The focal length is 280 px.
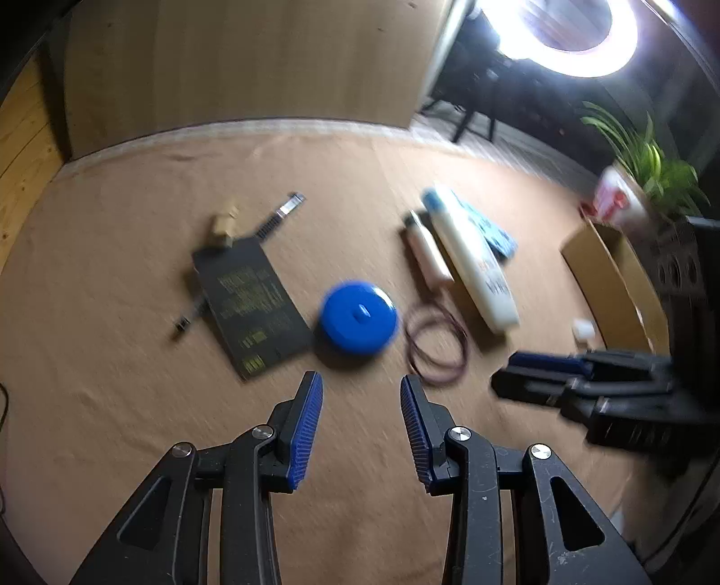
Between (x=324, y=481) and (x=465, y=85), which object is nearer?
(x=324, y=481)

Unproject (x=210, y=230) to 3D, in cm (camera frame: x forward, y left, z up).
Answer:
(19.6, 12.2, 6.4)

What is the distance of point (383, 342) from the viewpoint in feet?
0.558

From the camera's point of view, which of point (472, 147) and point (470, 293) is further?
point (472, 147)

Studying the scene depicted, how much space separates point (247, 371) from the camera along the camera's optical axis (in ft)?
0.506

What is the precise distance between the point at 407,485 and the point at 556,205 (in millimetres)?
493

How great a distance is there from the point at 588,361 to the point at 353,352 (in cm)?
16.7

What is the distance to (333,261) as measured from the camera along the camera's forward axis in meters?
0.208

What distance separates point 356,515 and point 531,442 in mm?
145

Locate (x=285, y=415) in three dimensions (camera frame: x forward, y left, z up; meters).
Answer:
(0.088, 0.026, -0.037)

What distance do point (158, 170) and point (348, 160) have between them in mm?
217

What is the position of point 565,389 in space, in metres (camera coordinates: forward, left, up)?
(0.116, -0.111, -0.044)

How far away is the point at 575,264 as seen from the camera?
28.2 cm

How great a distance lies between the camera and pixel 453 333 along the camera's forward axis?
20.2 centimetres

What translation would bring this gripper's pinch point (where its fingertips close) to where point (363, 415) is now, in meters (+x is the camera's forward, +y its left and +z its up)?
(0.030, -0.002, -0.030)

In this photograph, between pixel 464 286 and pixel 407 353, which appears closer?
pixel 407 353

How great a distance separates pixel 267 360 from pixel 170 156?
0.893ft

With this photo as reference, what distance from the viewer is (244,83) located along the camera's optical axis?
0.803 ft

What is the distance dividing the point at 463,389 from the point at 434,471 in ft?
0.417

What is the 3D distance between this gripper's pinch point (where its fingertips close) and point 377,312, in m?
0.057

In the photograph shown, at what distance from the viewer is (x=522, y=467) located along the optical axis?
0.210 feet

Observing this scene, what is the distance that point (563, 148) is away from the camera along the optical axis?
0.555 meters

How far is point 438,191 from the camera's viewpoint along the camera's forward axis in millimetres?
241

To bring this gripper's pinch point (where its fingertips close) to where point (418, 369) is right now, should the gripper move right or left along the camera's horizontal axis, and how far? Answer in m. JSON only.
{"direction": "right", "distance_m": 0.039}

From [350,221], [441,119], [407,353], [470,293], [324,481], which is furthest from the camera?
[441,119]

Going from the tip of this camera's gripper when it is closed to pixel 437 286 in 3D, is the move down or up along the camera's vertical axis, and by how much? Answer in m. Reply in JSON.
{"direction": "up", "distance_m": 0.052}

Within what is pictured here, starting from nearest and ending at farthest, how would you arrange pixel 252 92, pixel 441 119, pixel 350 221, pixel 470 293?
1. pixel 470 293
2. pixel 350 221
3. pixel 252 92
4. pixel 441 119
